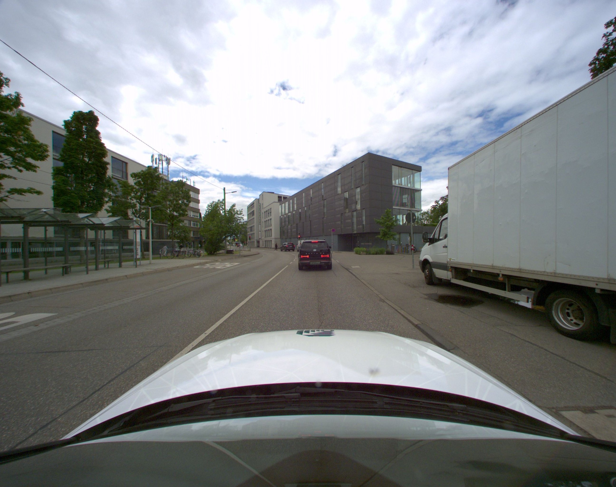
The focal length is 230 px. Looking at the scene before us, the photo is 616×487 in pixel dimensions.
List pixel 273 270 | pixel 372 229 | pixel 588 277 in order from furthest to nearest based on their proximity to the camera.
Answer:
pixel 372 229, pixel 273 270, pixel 588 277

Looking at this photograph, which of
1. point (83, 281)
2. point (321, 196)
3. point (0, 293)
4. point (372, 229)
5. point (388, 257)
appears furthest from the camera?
point (321, 196)

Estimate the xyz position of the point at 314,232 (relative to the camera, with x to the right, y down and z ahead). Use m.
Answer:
(0.36, -1.86, 45.86)

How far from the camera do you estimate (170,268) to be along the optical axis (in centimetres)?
1389

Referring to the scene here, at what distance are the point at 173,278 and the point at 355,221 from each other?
86.6 feet

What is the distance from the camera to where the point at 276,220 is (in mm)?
72970

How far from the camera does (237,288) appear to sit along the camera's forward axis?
802cm

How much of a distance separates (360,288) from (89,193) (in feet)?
78.1

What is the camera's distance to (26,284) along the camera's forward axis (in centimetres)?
835

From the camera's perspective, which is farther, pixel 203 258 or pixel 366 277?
pixel 203 258

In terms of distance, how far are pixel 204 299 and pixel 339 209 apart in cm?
3216

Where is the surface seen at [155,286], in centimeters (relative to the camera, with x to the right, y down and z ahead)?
(-603, 170, 888)

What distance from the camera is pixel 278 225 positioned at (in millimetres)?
73282

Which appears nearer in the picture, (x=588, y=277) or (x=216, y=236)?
(x=588, y=277)

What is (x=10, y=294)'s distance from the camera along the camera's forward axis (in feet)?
21.8

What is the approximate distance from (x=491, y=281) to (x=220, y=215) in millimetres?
27905

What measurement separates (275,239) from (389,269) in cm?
6314

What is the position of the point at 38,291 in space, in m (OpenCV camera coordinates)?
(-8.61, 1.55, 7.25)

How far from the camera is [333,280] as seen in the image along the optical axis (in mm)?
8966

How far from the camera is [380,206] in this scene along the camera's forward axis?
103 feet

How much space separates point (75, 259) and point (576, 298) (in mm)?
34602

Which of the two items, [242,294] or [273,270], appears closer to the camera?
[242,294]

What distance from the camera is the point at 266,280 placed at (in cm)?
965
